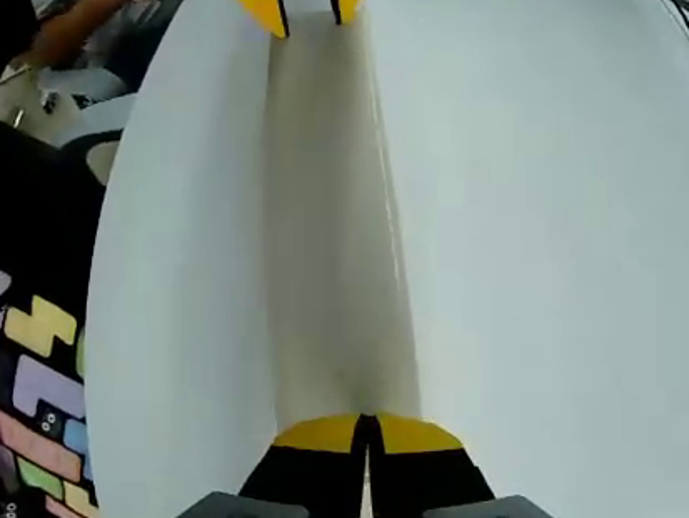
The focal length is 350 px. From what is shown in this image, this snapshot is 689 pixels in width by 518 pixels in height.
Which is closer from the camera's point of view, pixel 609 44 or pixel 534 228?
pixel 534 228

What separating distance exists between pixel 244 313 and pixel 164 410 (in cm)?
7.1

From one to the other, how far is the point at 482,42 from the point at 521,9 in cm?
7.5

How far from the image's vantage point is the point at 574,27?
0.678ft

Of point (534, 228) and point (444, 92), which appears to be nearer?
point (534, 228)

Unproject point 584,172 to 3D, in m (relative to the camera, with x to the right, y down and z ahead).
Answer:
(0.145, -0.052, 0.173)

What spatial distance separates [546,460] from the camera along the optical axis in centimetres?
13.7

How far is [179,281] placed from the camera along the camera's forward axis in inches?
6.79

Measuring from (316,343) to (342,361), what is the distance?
13mm

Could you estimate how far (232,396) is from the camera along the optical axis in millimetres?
157

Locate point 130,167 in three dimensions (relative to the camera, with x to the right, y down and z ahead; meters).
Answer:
(-0.139, -0.058, 0.193)

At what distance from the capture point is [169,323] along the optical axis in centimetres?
16.7

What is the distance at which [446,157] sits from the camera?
0.590ft

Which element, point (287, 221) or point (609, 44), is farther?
point (609, 44)

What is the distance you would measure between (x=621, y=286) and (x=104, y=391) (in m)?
0.305

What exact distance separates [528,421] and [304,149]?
17.1cm

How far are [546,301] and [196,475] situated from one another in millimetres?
203

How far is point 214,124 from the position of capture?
0.195 meters

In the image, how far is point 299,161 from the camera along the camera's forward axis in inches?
6.16

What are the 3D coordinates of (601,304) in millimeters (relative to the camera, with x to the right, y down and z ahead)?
(140, 26, 154)

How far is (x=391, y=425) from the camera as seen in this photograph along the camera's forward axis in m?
0.094
